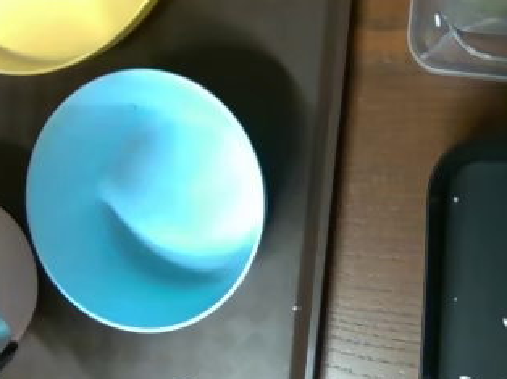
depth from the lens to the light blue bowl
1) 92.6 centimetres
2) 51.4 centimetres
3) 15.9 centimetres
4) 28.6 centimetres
4) 28.6 centimetres
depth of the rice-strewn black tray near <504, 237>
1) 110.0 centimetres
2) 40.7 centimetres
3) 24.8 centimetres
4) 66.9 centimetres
3) 24.8 centimetres
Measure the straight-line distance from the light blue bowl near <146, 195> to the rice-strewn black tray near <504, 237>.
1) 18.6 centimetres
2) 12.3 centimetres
1) 18.6 centimetres
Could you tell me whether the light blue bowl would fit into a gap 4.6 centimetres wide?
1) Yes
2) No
2) No
